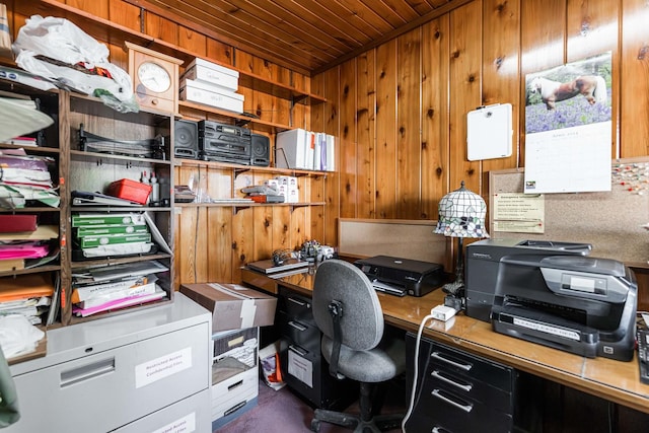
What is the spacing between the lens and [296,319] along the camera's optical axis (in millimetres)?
1883

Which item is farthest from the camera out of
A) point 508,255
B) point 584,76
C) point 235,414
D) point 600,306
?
point 235,414

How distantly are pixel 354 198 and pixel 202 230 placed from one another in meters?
1.16

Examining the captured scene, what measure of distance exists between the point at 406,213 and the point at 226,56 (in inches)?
68.1

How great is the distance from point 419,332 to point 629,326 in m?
0.64

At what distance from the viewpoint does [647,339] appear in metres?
1.03

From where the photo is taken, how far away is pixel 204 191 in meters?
2.10

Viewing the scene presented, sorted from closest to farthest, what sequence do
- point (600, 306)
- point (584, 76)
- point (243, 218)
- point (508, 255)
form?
point (600, 306)
point (508, 255)
point (584, 76)
point (243, 218)

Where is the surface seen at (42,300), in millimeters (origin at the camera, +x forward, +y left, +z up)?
(1286, 1188, -354)

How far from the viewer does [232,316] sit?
172 centimetres

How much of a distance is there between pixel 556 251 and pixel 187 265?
201 centimetres

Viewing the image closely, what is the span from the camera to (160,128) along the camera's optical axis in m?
1.73

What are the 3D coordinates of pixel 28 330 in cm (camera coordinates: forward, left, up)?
(114, 110, -42)

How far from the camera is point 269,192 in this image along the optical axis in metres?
2.22

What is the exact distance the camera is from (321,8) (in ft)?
6.25

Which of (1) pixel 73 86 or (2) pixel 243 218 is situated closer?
(1) pixel 73 86

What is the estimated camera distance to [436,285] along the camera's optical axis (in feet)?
5.75

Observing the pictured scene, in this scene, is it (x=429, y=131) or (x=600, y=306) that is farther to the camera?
(x=429, y=131)

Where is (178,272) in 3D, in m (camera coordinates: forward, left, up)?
(2.01, 0.95, -0.37)

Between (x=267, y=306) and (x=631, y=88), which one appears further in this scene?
(x=267, y=306)

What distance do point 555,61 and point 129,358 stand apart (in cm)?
239

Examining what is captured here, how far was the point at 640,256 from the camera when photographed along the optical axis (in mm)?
1313

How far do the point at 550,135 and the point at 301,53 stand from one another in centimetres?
183
